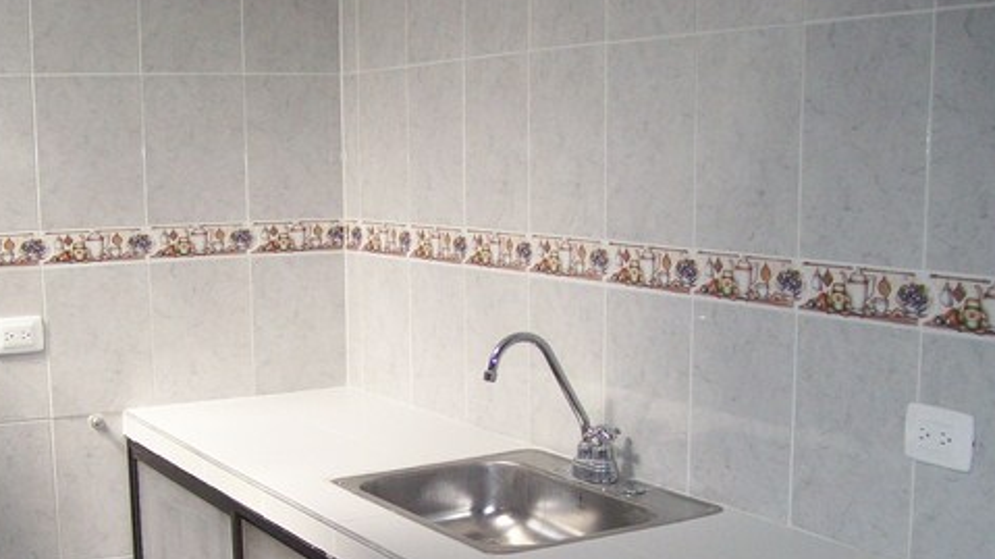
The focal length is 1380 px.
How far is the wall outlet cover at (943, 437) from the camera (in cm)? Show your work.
Endpoints: (904, 437), (975, 437)
Physical span ≈ 9.6 cm
Span in pixels = 975 - 904 = 71 px
Depth = focal length × physical span / span in pixels = 1380 × 9.6 / 71 = 186.6 cm
